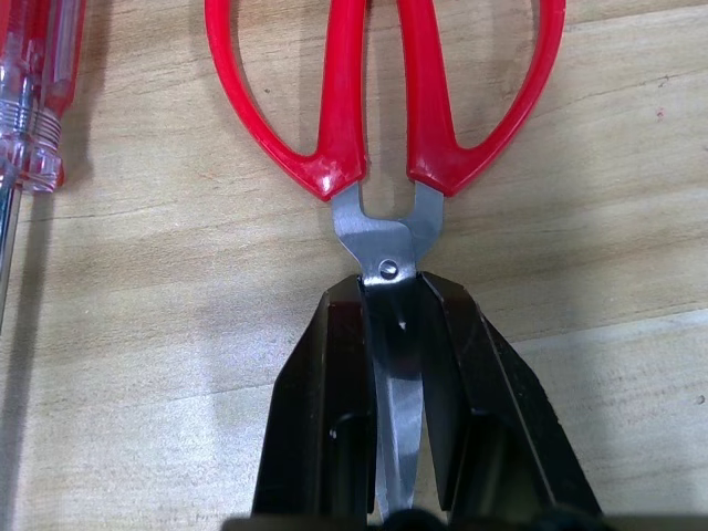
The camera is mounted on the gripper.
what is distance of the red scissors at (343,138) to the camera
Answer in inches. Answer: Around 4.2 in
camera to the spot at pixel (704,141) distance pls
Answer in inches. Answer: Around 4.4 in
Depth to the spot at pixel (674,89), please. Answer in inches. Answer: Around 4.5 in
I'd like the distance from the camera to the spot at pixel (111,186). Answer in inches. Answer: Around 4.6 in
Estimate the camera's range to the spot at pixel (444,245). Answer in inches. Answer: Around 4.3 in
